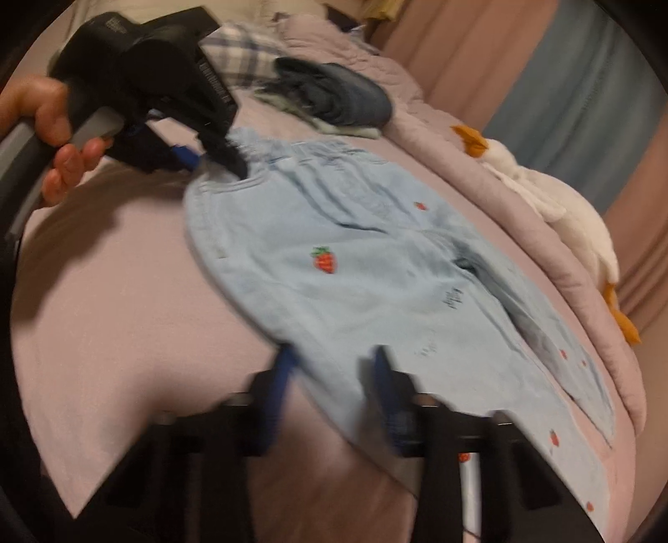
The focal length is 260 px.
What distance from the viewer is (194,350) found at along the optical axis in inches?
4.08

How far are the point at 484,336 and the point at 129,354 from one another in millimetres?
236

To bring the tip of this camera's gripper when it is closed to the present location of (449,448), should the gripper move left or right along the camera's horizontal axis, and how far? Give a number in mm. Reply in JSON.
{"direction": "right", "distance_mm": 30}

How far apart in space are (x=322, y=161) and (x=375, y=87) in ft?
1.09

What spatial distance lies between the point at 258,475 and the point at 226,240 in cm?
12.6

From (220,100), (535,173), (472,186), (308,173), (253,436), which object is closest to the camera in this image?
(253,436)

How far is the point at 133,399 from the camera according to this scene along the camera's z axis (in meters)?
0.08

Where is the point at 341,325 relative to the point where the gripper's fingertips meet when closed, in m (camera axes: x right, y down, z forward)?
(0.003, -0.013, 0.011)

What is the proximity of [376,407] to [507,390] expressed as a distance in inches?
4.91

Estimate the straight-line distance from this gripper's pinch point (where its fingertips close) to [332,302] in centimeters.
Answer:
3.2

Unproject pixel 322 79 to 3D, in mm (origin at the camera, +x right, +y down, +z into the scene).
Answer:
(-18, -348, 340)

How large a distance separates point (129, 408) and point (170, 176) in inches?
7.22

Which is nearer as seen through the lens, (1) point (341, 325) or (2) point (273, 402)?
(2) point (273, 402)

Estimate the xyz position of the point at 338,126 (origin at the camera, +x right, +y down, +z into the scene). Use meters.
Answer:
(0.010, -0.271, 0.392)

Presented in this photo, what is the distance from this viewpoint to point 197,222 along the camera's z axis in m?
0.14

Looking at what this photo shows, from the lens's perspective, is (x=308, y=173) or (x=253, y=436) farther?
(x=308, y=173)

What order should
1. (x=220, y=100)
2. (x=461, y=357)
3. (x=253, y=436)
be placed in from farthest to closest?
(x=461, y=357)
(x=220, y=100)
(x=253, y=436)

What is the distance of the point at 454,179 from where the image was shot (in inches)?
17.93

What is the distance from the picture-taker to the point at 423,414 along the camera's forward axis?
0.238ft

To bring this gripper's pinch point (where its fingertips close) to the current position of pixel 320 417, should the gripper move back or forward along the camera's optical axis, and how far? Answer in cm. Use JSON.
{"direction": "back", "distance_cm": 2.2}

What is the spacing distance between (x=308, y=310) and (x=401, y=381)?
2.46 inches

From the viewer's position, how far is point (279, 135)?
0.31 meters

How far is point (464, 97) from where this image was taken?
34.18 inches

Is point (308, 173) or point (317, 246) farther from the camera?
point (308, 173)

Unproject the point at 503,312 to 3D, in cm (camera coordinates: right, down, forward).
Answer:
(16.6, 3.0, 21.0)

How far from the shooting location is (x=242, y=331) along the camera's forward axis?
0.12 metres

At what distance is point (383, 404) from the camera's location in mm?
94
